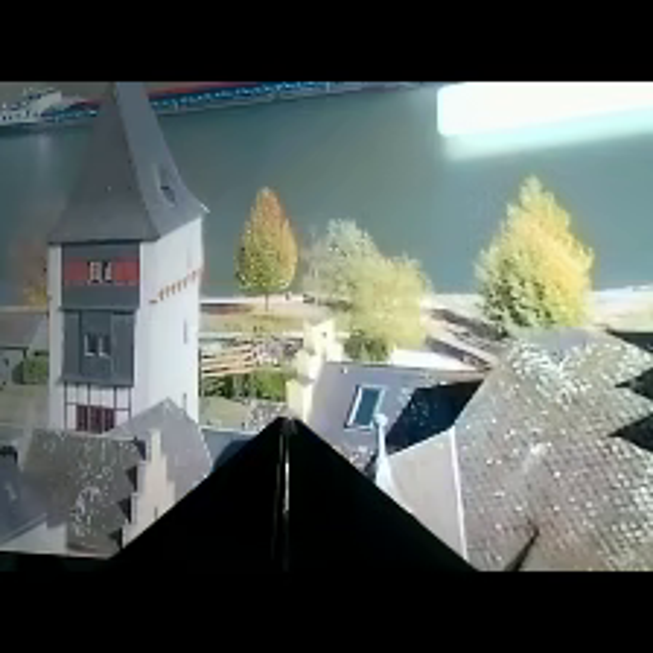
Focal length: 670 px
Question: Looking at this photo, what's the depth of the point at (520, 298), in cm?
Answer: ~36.8cm

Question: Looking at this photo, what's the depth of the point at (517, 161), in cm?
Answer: ~37.2cm

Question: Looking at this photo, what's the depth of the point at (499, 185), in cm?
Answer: ~37.5cm

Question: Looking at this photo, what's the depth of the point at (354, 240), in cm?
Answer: ~40.7cm

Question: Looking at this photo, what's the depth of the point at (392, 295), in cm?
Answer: ~39.8cm

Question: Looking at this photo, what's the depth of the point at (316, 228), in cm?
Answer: ~41.7cm

